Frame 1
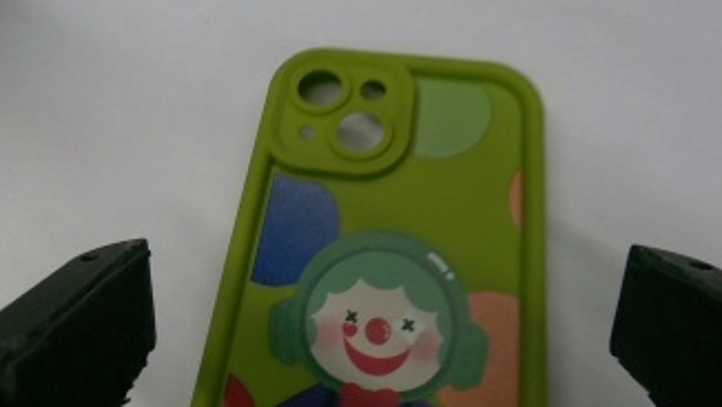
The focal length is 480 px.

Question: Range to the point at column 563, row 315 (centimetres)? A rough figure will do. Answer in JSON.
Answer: {"value_cm": 12}

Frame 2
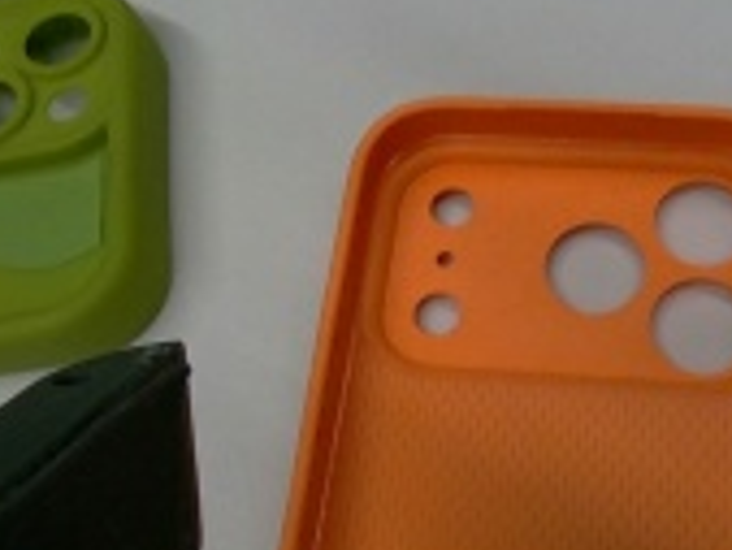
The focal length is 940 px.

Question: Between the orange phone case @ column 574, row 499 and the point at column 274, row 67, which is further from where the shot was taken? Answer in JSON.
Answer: {"value": "point at column 274, row 67"}

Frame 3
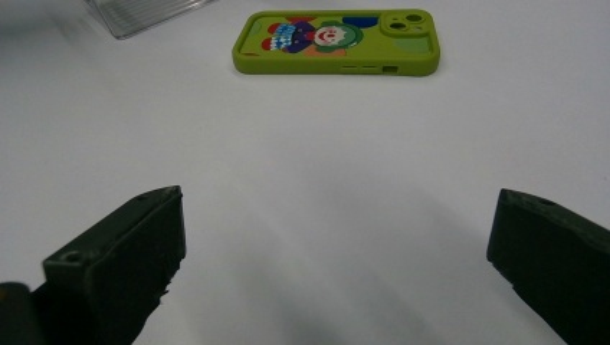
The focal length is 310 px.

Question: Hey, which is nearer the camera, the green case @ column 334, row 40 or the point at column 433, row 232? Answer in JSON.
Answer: {"value": "point at column 433, row 232"}

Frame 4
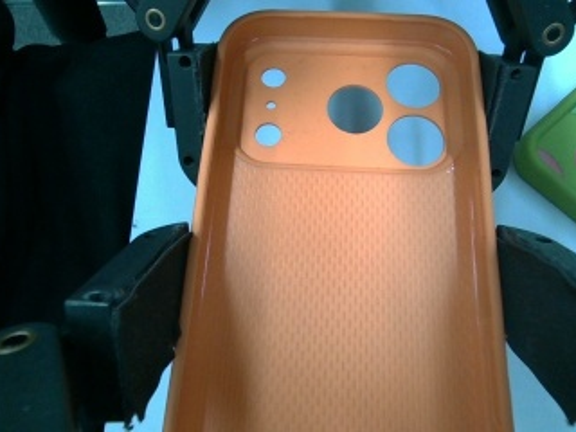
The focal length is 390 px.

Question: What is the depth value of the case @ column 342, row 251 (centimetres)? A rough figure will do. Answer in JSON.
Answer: {"value_cm": 9}

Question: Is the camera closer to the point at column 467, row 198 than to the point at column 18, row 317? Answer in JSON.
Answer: {"value": true}

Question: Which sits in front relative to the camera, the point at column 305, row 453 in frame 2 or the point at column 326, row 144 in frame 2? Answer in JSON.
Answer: {"value": "point at column 305, row 453 in frame 2"}

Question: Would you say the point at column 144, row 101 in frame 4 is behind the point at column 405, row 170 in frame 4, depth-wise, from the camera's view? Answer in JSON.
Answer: {"value": true}

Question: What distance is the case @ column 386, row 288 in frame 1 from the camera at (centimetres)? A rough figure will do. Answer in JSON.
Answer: {"value_cm": 11}

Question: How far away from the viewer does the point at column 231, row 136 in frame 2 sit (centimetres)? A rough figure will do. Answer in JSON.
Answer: {"value_cm": 19}

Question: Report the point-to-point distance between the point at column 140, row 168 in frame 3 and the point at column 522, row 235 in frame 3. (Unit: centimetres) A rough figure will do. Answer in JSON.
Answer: {"value_cm": 19}

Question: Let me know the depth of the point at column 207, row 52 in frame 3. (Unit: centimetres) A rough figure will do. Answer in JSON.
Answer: {"value_cm": 27}

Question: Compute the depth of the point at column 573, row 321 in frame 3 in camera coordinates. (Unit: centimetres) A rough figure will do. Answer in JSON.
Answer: {"value_cm": 6}

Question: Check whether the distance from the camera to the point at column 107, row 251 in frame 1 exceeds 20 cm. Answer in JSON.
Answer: {"value": false}

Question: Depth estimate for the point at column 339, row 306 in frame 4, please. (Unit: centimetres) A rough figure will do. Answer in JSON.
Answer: {"value_cm": 9}

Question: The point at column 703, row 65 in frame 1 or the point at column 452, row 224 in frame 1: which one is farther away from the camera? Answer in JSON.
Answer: {"value": "point at column 703, row 65 in frame 1"}

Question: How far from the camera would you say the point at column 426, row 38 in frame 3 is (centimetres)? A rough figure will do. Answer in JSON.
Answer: {"value_cm": 23}

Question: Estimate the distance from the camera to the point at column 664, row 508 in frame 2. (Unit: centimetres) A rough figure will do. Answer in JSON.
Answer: {"value_cm": 13}

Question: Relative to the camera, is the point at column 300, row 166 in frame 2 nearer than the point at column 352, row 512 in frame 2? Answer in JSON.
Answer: {"value": false}

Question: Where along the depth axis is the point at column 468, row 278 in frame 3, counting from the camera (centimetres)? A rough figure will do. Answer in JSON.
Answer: {"value_cm": 13}

